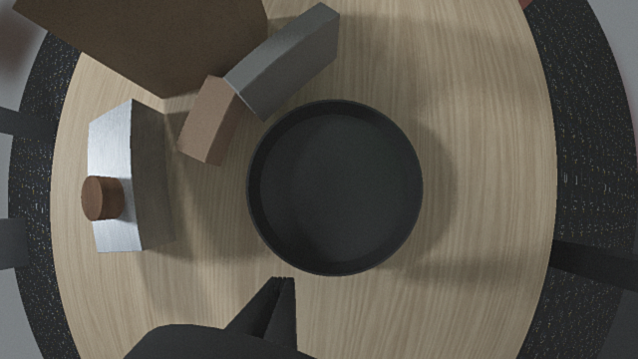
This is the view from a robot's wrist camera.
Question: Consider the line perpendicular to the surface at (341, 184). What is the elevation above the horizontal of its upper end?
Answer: 90 degrees

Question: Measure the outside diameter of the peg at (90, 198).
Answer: 1.3 inches

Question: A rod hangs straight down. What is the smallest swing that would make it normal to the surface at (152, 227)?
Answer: 90 degrees

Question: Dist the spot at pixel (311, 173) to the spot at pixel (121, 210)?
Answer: 5.9 inches

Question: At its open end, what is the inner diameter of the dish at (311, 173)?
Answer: 4.7 inches

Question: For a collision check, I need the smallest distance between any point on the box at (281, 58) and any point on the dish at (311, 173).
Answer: 0.5 inches

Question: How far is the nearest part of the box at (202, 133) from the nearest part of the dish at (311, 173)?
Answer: 1.1 inches

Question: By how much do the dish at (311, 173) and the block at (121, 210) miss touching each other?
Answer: 3.2 inches

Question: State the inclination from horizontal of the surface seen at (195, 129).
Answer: 0 degrees

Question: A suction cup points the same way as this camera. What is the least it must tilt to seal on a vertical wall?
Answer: 87 degrees

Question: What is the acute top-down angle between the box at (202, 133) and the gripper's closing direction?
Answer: 67 degrees

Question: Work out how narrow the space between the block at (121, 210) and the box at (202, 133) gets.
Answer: 1.2 inches

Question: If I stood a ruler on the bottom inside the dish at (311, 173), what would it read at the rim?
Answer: 0.6 inches

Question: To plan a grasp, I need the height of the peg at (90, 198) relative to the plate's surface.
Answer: 0.9 inches

